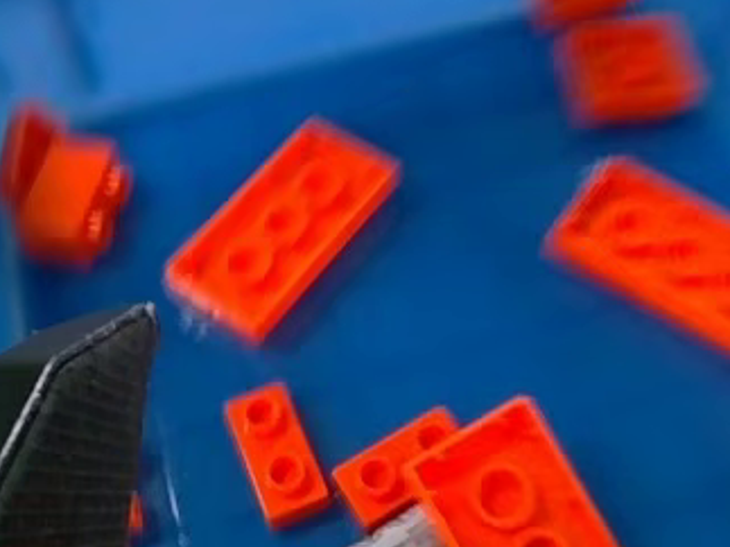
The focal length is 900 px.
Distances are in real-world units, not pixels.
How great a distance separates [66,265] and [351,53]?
106 millimetres

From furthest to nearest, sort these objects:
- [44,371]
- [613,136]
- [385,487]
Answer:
[613,136] > [385,487] > [44,371]

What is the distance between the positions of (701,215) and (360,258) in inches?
3.37

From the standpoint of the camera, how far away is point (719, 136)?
0.819 feet

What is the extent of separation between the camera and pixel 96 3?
237 mm

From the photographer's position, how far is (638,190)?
232mm

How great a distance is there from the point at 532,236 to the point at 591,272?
0.72 inches

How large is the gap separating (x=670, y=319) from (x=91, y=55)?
0.555ft

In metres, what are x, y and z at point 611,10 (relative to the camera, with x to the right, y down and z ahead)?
(0.075, -0.081, 0.275)

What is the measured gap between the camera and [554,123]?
0.254 meters

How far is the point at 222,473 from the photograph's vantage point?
7.94 inches

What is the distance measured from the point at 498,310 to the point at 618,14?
0.114m

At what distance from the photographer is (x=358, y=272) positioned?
22.9 cm

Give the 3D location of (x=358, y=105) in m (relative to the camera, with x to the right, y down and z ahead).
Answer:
(-0.002, -0.049, 0.260)

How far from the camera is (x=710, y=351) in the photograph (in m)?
0.212

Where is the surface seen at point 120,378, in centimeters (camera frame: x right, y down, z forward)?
(-2.5, 1.1, 8.9)

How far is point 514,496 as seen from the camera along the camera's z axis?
0.184 m

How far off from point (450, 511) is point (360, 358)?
1.87 inches

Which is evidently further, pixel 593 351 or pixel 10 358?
pixel 593 351

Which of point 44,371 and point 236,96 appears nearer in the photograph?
point 44,371

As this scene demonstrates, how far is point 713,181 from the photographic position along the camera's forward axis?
24.1 centimetres

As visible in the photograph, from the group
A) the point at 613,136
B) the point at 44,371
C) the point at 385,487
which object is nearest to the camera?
the point at 44,371

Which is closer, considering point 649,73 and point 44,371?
point 44,371
